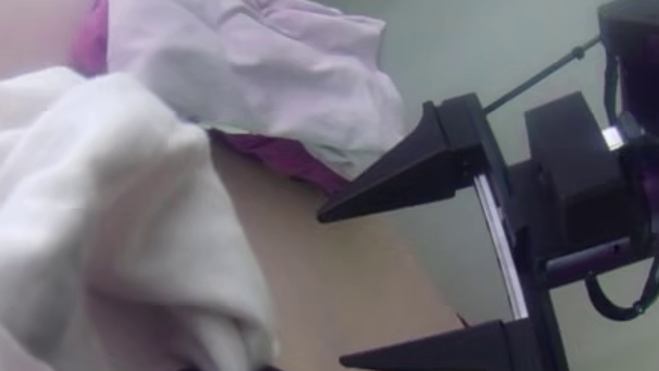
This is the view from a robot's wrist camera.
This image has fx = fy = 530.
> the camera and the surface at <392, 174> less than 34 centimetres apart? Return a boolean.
true
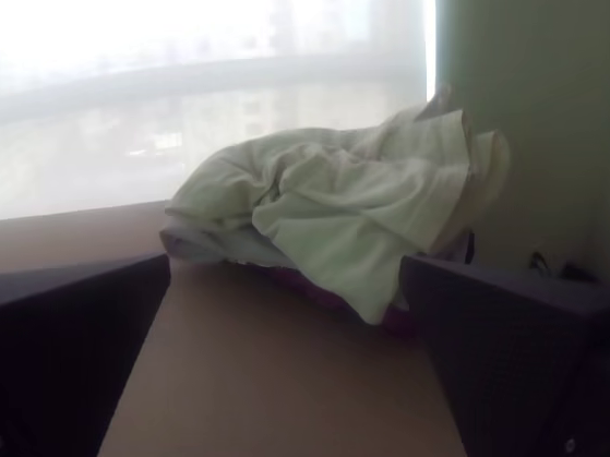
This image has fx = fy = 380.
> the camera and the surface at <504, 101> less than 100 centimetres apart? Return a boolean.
true
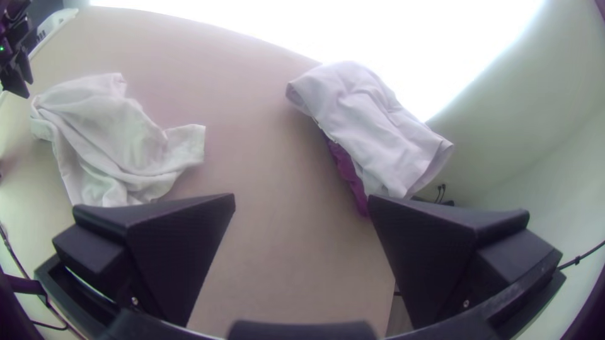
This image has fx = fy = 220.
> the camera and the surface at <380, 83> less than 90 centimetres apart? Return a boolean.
true
